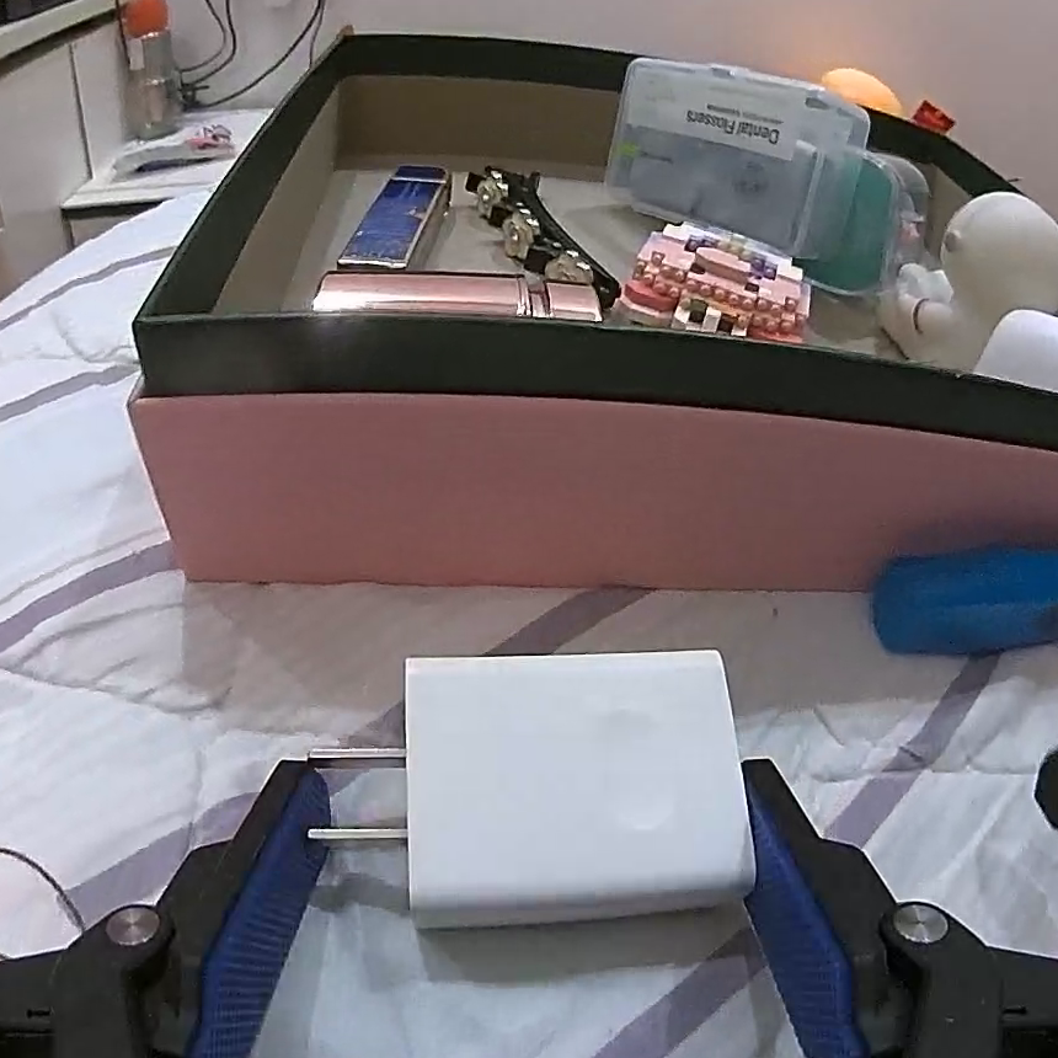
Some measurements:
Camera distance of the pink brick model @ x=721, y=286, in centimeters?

18.7 centimeters.

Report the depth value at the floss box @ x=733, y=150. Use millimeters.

213 millimeters.

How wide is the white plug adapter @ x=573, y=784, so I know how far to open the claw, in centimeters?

4.8 centimeters.

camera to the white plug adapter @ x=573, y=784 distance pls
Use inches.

4.1 inches.

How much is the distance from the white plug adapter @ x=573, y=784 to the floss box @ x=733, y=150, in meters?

0.211 meters.

